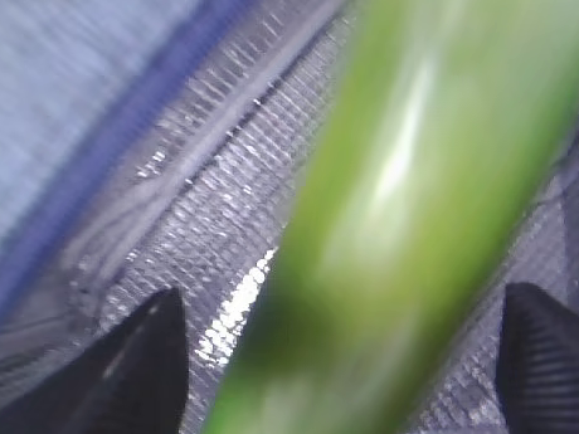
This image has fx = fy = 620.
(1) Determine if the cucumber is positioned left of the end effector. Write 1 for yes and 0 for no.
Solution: 0
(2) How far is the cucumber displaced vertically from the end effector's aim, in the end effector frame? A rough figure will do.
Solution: It's 5 cm up.
